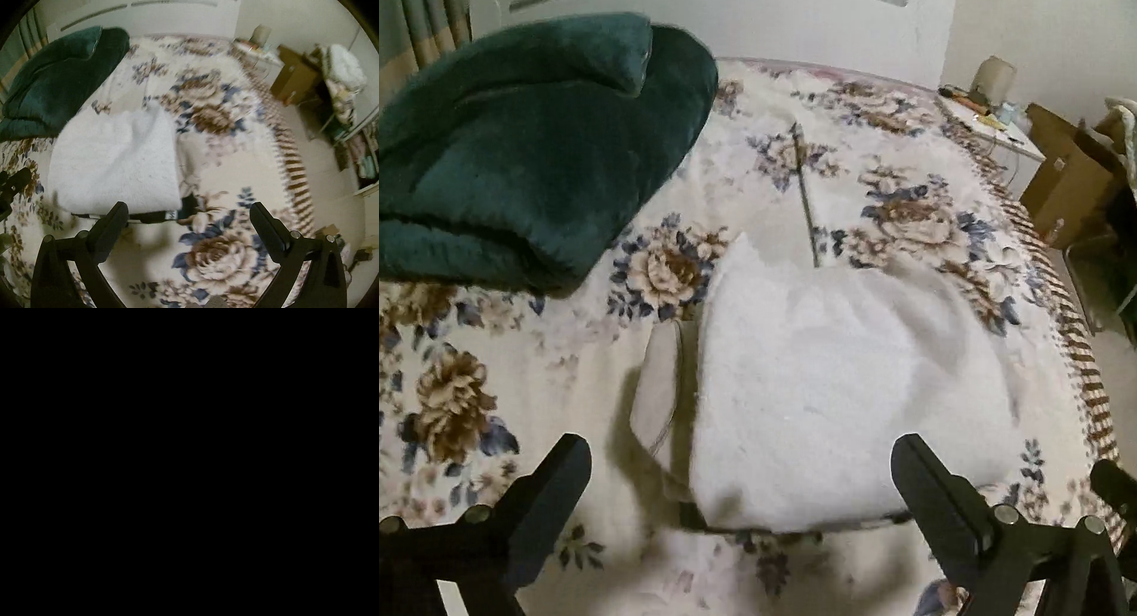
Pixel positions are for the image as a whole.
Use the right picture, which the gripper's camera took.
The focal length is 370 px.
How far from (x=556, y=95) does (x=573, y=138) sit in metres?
0.136

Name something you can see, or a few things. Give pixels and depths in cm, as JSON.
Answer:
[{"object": "white fluffy garment", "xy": [831, 379], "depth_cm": 23.1}]

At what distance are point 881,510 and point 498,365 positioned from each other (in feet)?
1.420

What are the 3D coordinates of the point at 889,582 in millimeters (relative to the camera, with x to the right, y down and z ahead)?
(138, 273, 275)

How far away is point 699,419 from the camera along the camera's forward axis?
0.661 ft

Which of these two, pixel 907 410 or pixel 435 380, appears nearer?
pixel 907 410

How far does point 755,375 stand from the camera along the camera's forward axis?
0.221 meters

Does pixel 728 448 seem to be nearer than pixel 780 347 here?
Yes

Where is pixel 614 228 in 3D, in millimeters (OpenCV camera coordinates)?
(-188, -107, 454)

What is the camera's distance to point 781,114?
76.0cm

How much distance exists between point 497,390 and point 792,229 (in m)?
0.457

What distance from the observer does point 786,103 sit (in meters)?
0.791

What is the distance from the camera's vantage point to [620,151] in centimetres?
47.1

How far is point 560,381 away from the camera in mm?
365

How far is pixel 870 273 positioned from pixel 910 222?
0.318 meters

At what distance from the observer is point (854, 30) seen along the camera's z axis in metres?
0.937

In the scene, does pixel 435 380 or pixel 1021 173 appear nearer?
pixel 435 380

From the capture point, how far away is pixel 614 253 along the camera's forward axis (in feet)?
1.553
